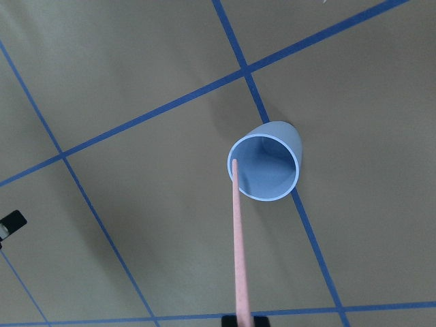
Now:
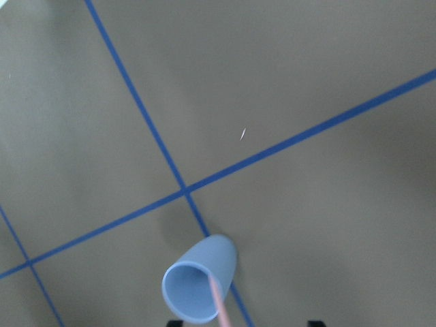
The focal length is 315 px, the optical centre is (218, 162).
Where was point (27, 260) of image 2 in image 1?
[60, 152]
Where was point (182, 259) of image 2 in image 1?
[251, 133]
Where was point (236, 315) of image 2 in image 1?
[287, 209]
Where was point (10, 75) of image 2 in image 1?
out of view
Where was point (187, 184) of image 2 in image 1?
[248, 63]
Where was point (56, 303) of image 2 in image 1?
[91, 197]
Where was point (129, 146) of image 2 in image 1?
[183, 15]
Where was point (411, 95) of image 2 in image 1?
out of view
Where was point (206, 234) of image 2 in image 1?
[266, 121]
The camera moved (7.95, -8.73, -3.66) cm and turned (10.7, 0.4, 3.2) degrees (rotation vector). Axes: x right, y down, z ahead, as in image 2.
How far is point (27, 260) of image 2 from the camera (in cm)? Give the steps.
Same point in image 1: (60, 152)
Lens distortion: small
With the camera's turn undone = (60, 152) rotated by (-10.7, -0.4, -3.2) degrees = (56, 220)
Shift in y = 220 - 260 = -40 px
Pixels from centre = 220 - 162 = 58 px
Depth = (focal length * move down - pixels from centre * move ahead) / shift = (315 * (-8.73) - 58 * (-3.66)) / (-40) = (-2749.95 - (-212.28)) / (-40) = -2537.67 / (-40) = 63.4 cm
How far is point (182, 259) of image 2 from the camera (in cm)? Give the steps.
Same point in image 1: (251, 133)
Lens distortion: small
With the camera's turn undone = (251, 133) rotated by (-10.7, -0.4, -3.2) degrees = (249, 190)
Shift in y = 190 - 259 = -69 px
Pixels from centre = 190 - 162 = 28 px
Depth = (focal length * move down - pixels from centre * move ahead) / shift = (315 * (-8.73) - 28 * (-3.66)) / (-69) = (-2749.95 - (-102.48)) / (-69) = -2647.47 / (-69) = 38.4 cm
